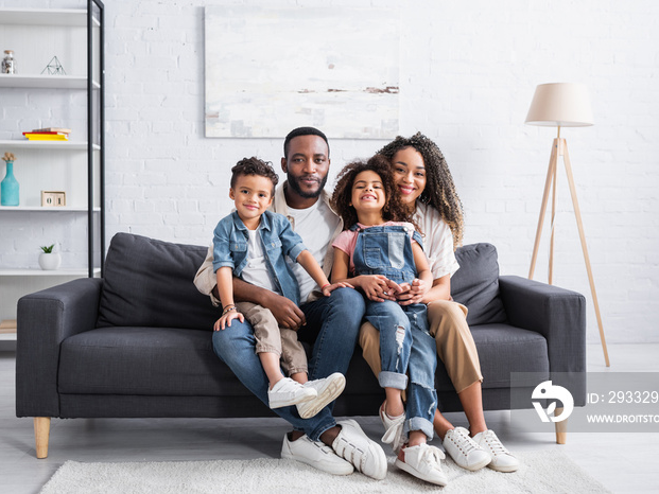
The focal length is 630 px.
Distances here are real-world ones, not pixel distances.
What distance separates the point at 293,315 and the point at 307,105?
1955 mm

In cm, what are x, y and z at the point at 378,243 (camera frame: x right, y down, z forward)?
(17, -1, 212)

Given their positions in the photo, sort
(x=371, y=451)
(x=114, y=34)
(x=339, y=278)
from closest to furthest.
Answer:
(x=371, y=451) < (x=339, y=278) < (x=114, y=34)

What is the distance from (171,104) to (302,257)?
1.92m

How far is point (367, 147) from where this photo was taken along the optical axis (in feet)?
12.1

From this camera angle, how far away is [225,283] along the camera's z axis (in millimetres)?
2029

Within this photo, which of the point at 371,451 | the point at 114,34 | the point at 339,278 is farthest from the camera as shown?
the point at 114,34

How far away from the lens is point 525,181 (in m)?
3.76

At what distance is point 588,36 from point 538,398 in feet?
8.52

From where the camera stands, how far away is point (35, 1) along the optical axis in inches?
143

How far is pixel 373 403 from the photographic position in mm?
2001

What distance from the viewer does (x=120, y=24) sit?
3.61 metres

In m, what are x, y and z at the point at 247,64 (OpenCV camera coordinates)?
(-0.47, -1.05, 3.62)

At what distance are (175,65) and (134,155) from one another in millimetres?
573

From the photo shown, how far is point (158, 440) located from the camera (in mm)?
2159

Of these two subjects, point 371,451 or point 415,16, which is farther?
point 415,16

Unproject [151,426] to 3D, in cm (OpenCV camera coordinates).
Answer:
(-65, 66, 231)

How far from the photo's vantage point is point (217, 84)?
3.62 meters

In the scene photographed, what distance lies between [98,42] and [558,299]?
2.93m

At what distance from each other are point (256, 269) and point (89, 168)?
1.61 metres

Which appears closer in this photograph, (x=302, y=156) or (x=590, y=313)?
(x=302, y=156)

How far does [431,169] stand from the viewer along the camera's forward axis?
2.36 meters

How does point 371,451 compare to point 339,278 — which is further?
point 339,278
